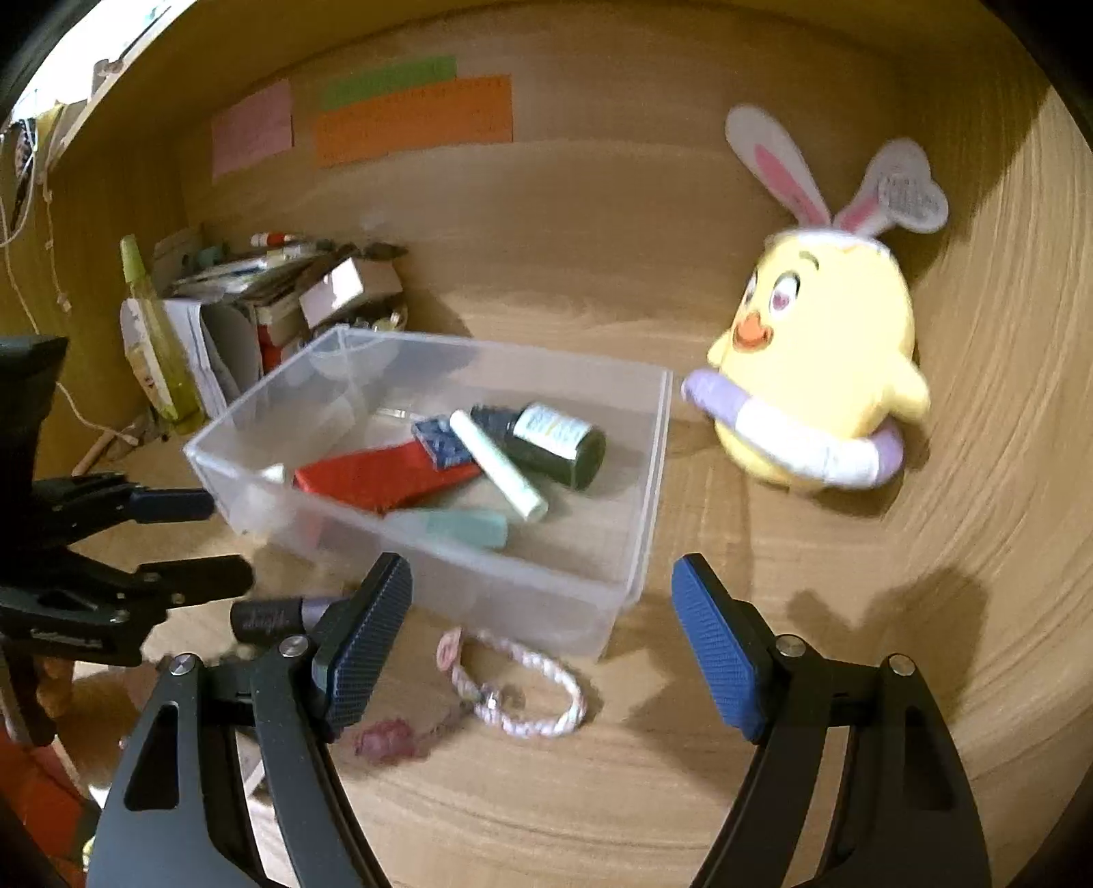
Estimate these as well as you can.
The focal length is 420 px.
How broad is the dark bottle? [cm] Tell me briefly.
The true width of the dark bottle is 4.1cm.
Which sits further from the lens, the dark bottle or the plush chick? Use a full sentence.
Of the plush chick and the dark bottle, the more distant from the viewpoint is the dark bottle.
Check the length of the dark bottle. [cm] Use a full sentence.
Measured along its longest side, the dark bottle is about 9.6cm.
